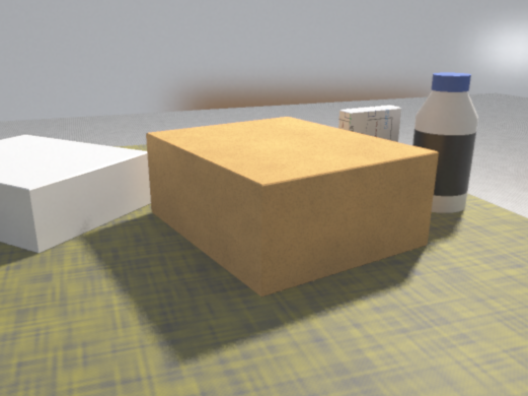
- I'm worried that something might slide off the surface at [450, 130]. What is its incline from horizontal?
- Approximately 90 degrees.
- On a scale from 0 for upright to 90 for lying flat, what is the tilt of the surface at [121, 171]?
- Approximately 0 degrees.
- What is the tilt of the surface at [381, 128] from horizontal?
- Approximately 90 degrees.
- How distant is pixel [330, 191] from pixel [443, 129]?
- Approximately 17cm.
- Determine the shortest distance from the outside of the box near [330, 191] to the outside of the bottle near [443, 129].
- Approximately 6cm.
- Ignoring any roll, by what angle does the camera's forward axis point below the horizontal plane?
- Approximately 18 degrees.
